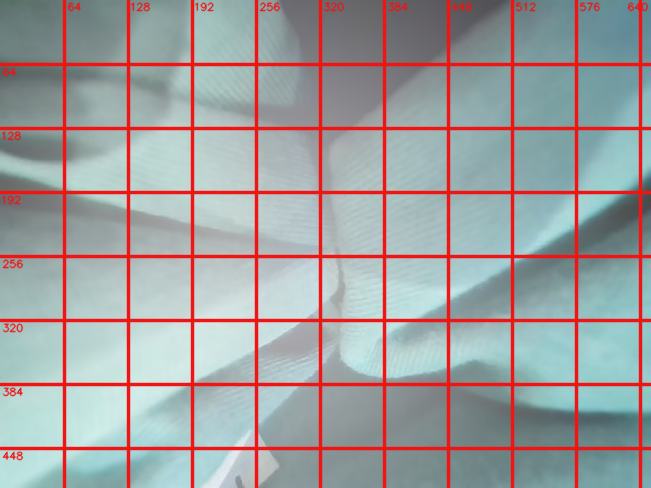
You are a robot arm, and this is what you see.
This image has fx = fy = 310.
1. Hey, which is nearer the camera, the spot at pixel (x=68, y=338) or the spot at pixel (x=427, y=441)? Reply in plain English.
Comparing the spot at pixel (x=68, y=338) and the spot at pixel (x=427, y=441), the smaller distance from the camera belongs to the spot at pixel (x=68, y=338).
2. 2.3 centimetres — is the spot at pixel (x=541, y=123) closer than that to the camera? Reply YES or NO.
NO
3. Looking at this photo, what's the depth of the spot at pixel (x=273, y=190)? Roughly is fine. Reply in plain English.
The camera sees the spot at pixel (x=273, y=190) at a depth of 6 centimetres.
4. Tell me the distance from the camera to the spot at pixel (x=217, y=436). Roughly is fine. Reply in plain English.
The picture puts the spot at pixel (x=217, y=436) at a depth of 6 centimetres.
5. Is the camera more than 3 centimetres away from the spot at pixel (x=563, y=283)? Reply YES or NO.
YES
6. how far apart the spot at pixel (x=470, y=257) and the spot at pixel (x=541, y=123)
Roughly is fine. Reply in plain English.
The direct distance between the spot at pixel (x=470, y=257) and the spot at pixel (x=541, y=123) works out to 2 centimetres.
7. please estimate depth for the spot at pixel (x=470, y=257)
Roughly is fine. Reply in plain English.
The spot at pixel (x=470, y=257) is at a depth of 5 centimetres.
